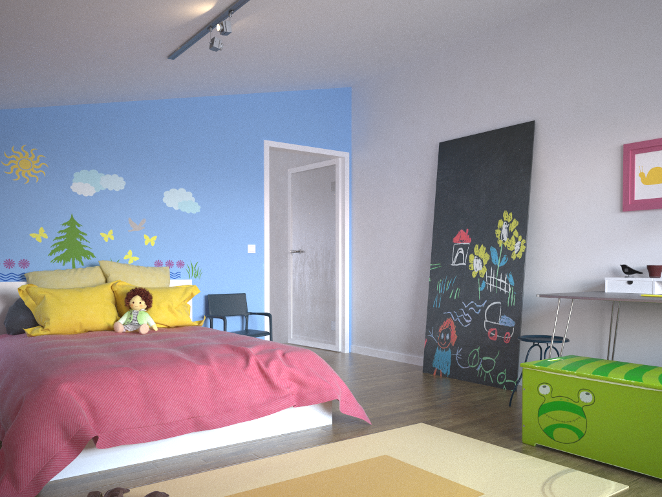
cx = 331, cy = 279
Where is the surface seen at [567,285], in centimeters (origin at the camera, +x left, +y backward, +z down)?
(-170, -412, 4)

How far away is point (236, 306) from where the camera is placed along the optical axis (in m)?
5.26

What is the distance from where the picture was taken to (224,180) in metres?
5.23

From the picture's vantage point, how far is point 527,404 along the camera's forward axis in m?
2.95

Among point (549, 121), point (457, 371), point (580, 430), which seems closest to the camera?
point (580, 430)

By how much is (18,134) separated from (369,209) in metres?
3.19

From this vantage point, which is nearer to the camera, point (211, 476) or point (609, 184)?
point (211, 476)

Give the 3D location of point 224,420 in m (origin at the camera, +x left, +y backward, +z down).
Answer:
(0.53, -2.84, 0.69)

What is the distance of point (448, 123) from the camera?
16.4 ft

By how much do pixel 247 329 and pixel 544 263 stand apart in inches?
104

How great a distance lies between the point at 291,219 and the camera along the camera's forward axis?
6.77m

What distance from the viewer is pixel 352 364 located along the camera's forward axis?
5407mm

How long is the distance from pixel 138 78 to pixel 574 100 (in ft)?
10.1

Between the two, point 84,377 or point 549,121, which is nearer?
point 84,377

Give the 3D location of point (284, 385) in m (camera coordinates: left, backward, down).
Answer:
(0.25, -3.09, 0.57)

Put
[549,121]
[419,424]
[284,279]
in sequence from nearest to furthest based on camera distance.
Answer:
1. [419,424]
2. [549,121]
3. [284,279]

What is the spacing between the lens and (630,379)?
2.54 m

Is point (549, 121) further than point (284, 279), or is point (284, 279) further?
point (284, 279)

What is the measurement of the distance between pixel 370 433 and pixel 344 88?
4.06 m

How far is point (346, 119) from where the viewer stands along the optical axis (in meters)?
6.05

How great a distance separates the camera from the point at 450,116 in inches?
196

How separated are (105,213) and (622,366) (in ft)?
12.6

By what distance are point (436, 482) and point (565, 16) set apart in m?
3.45
